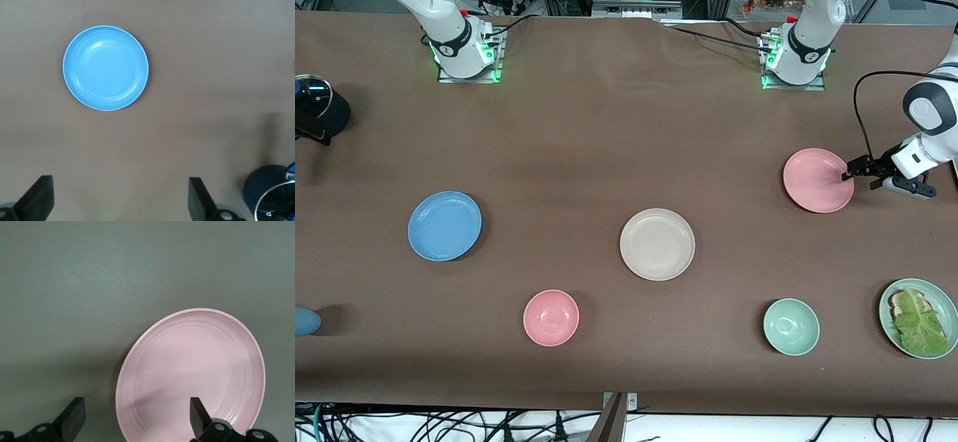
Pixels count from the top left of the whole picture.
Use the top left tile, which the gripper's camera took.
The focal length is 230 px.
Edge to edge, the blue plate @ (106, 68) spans 20.2 centimeters.
